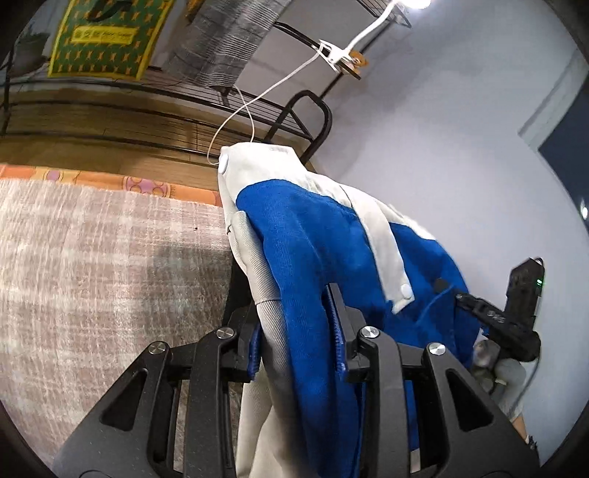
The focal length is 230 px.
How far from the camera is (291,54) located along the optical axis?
31.87 inches

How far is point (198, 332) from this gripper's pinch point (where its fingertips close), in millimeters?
89

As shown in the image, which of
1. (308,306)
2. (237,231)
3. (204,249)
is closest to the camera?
(308,306)

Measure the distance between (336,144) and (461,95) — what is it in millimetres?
750

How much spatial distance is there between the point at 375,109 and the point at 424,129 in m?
0.307

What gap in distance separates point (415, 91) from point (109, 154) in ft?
4.201

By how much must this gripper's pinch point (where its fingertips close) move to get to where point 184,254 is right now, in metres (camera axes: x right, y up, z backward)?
(-0.099, 0.016, -0.054)

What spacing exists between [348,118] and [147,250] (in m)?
1.246

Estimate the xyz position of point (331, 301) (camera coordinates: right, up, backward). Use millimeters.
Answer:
(17, -31, -101)

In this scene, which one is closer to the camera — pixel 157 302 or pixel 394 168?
pixel 157 302

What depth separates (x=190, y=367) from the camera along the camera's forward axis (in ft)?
0.210

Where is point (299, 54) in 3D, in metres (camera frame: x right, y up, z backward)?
(0.025, 0.842, -0.812)

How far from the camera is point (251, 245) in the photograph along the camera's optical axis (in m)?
0.105

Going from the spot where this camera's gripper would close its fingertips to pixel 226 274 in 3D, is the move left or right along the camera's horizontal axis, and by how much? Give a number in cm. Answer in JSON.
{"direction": "left", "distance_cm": 6.2}

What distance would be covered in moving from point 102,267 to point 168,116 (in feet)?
2.849

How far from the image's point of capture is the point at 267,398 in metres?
0.083

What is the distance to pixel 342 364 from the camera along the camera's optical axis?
0.070 m

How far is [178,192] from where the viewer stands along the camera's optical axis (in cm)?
23.4

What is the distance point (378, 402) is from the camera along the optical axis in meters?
0.046

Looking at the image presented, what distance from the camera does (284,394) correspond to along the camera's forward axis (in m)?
0.076

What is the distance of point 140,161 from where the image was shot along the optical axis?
1.881 ft

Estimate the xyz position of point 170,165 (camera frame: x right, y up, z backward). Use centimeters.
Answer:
(-41.2, 22.8, -64.7)

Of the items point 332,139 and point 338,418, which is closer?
point 338,418

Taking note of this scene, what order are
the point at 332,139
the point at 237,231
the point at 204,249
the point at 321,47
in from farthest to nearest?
the point at 332,139, the point at 321,47, the point at 204,249, the point at 237,231

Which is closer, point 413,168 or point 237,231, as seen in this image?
point 237,231

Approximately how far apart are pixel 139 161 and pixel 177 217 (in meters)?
0.570

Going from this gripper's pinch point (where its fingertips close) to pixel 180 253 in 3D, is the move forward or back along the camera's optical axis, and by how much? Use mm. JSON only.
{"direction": "forward", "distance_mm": 53}
